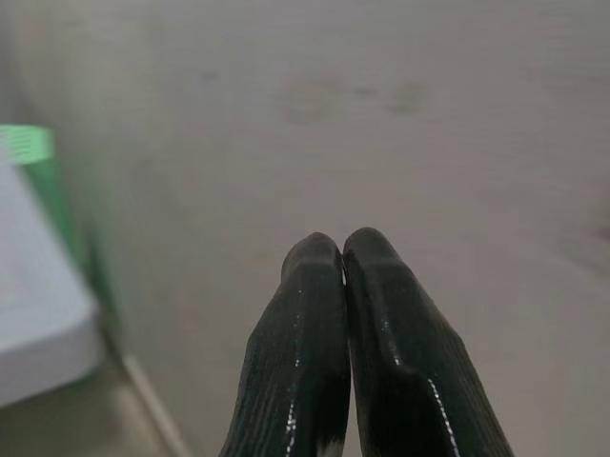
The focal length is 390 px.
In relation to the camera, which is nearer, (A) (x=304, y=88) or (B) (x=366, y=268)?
(B) (x=366, y=268)

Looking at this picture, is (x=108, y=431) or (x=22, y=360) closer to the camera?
(x=22, y=360)

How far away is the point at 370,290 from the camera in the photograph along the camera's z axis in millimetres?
70

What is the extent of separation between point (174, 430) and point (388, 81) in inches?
33.65

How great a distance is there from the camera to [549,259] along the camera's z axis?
0.20 meters

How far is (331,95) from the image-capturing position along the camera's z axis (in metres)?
0.30

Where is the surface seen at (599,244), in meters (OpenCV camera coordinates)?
(0.143, 0.010, 0.187)

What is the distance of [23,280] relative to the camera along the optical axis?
267 millimetres

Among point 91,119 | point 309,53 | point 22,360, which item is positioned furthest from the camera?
point 91,119

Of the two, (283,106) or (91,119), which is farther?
(91,119)

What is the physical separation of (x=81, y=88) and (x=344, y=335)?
1.01 meters

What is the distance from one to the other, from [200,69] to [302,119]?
18.3 centimetres

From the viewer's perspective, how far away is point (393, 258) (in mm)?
78

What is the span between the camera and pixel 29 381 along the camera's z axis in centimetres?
22.6

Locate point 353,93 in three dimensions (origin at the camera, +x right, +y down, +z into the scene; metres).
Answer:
(0.035, -0.095, 0.282)

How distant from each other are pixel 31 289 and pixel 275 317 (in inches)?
10.51

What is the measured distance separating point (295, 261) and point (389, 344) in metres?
0.03

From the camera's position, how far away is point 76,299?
0.865ft

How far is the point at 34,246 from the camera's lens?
0.30 meters

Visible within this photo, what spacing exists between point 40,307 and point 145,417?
80.1 cm

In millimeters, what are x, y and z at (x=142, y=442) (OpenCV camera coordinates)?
(-368, 496, 867)

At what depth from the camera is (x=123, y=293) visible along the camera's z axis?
0.90m

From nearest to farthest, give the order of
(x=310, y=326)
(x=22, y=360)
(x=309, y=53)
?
(x=310, y=326) < (x=22, y=360) < (x=309, y=53)
